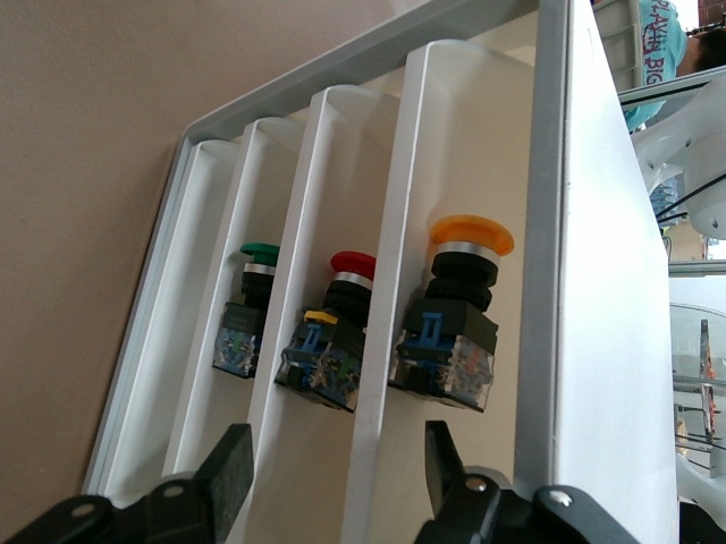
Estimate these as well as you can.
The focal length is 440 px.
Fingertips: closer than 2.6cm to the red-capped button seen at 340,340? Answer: No.
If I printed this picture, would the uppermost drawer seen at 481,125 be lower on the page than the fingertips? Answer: No.
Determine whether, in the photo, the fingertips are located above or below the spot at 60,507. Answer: Above.
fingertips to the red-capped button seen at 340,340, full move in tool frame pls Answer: 0.2cm to the left / 2.8cm up / 4.9cm forward.
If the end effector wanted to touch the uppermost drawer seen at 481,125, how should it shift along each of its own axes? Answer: 7.0cm to the right / 13.5cm up / 7.6cm forward.
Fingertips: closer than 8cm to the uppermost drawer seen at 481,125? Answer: No.
